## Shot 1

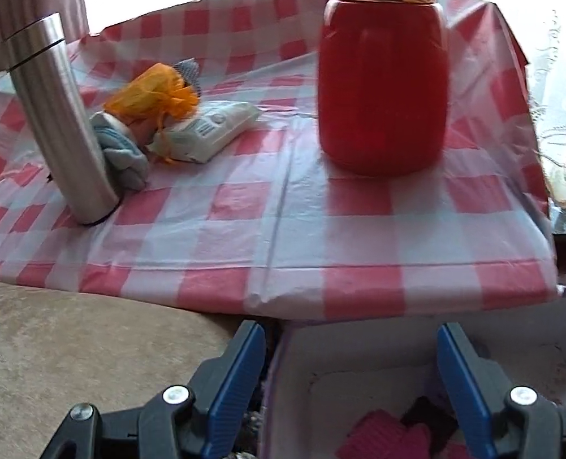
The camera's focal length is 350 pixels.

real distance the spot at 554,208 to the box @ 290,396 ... 117.8 cm
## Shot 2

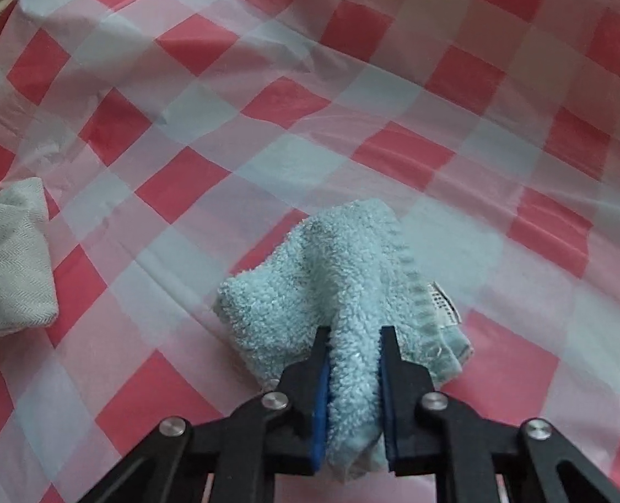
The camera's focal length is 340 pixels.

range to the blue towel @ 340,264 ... 12.9 cm
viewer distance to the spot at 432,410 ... 7.1 cm
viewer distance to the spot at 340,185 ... 20.2 cm
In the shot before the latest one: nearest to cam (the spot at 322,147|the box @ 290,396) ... the box @ 290,396
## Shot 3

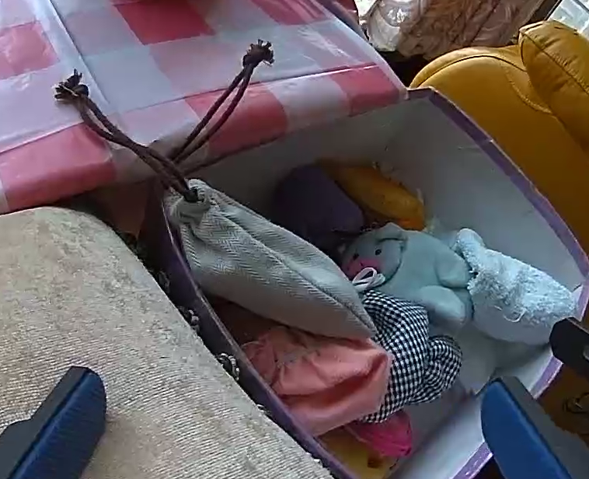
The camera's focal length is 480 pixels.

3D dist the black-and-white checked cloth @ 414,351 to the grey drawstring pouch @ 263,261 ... 12.4 cm
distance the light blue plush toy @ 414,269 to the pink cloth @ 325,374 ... 14.9 cm
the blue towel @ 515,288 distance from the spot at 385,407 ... 13.2 cm
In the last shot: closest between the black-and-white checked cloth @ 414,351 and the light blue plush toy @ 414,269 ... the black-and-white checked cloth
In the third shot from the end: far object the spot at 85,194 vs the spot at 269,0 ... the spot at 269,0
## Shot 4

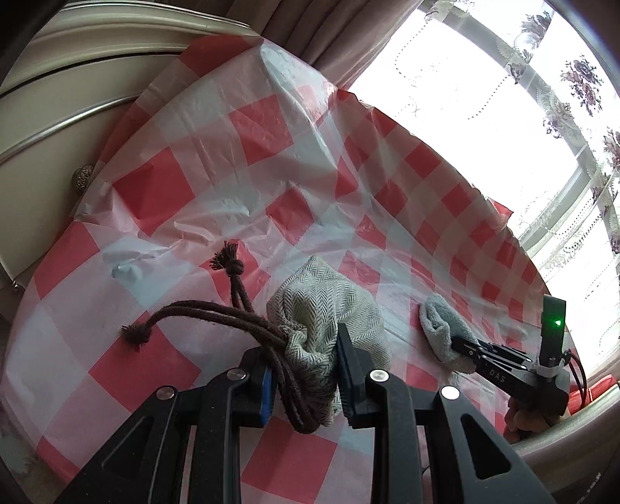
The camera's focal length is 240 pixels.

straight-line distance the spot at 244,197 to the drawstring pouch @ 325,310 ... 15.6 cm
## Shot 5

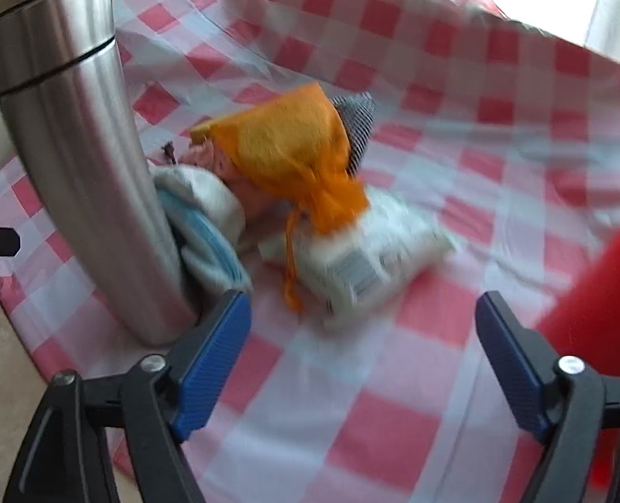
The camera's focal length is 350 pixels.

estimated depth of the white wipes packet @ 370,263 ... 22.1 cm
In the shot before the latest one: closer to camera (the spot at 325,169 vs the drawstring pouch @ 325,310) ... the drawstring pouch @ 325,310
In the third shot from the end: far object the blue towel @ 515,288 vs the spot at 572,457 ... the blue towel @ 515,288
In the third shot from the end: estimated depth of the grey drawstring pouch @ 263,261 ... 22.3 cm
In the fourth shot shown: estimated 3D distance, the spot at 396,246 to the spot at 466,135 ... 33.4 cm
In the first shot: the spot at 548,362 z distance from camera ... 27.2 cm
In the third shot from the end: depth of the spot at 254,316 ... 25.3 cm
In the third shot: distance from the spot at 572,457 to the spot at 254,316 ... 19.3 cm
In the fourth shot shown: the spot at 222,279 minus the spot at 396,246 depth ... -20.6 cm
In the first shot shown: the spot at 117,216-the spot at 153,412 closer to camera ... the spot at 153,412
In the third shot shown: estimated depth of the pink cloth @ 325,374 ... 23.6 cm
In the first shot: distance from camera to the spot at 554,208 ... 94.3 cm
